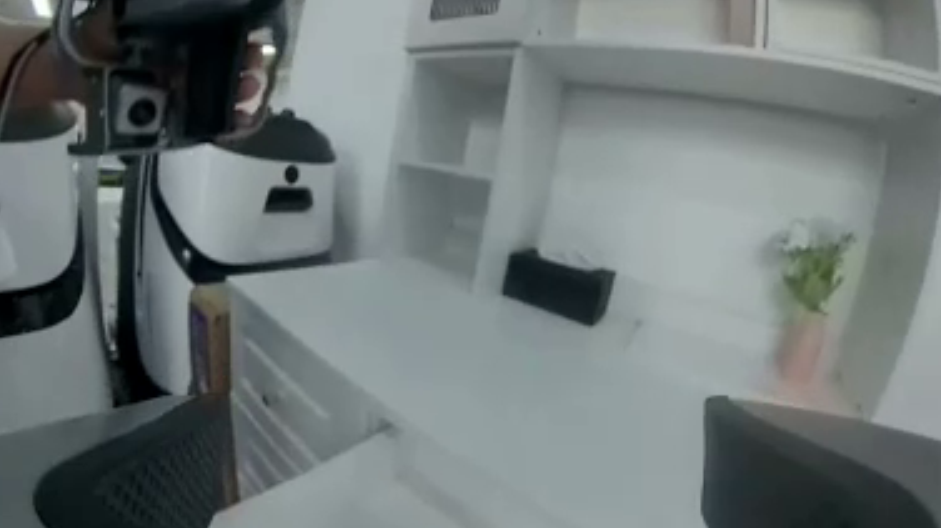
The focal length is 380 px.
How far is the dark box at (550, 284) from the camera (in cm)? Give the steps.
Physical size ≈ 20.5 cm
Edge pixels: (507, 272), (608, 301)
Size in pixels = √((608 − 507)² + (301 − 272)²) = 105 px
Depth = focal length × physical size ÷ size in pixels = 380 × 20.5 ÷ 105 = 74.2 cm
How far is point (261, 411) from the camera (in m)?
0.566
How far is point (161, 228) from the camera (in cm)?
83.5
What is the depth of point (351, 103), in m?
1.293
